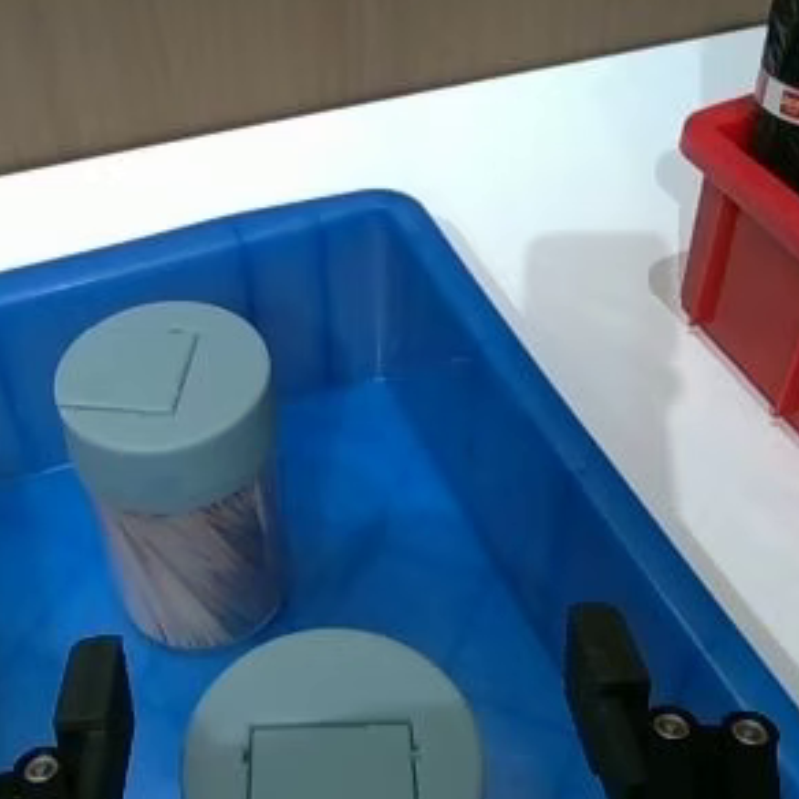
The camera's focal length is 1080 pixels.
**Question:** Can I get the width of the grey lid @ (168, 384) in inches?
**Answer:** I'd estimate 1.7 in.

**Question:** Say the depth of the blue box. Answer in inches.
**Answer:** It's roughly 12.1 in from the lens.

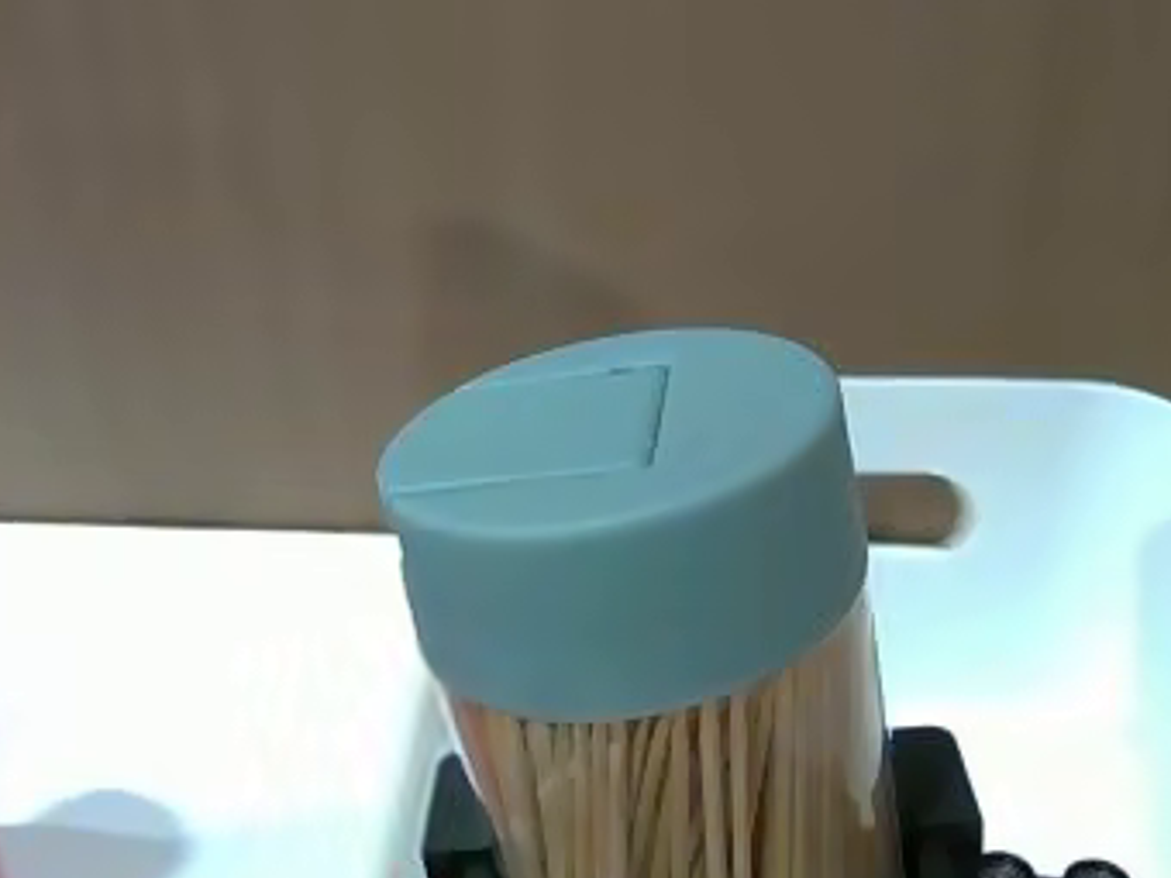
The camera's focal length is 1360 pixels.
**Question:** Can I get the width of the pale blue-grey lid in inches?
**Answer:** I'd estimate 1.6 in.

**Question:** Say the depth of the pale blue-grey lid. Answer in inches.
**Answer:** It's roughly 4.4 in from the lens.

